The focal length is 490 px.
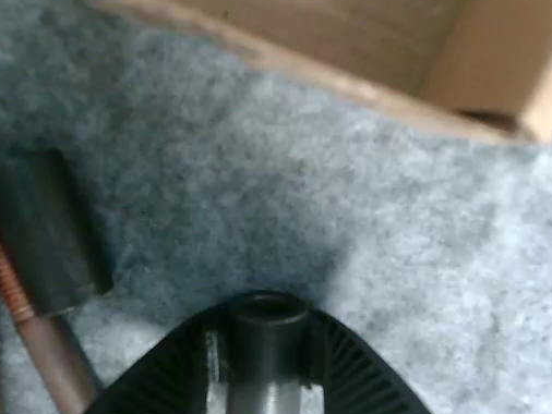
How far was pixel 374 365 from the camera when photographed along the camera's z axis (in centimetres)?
9.9

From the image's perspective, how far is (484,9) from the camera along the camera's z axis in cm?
10.2

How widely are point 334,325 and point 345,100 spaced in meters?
0.05

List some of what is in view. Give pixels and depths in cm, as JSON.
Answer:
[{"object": "dark sleeve", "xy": [263, 385], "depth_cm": 10.5}]

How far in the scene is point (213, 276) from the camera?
0.405 feet

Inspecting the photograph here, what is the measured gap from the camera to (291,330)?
10.4 centimetres

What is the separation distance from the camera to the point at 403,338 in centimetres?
12.2

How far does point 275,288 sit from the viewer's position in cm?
12.3

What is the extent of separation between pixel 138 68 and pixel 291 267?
59 mm

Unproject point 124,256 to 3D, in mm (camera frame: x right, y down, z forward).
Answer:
(-38, 12, 124)

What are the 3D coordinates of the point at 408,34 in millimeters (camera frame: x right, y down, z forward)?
(30, -39, 112)

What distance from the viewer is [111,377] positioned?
0.13 m

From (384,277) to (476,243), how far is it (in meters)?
0.02

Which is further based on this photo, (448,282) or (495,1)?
(448,282)

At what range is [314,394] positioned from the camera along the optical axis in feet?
0.42

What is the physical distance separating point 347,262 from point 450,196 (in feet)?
0.10
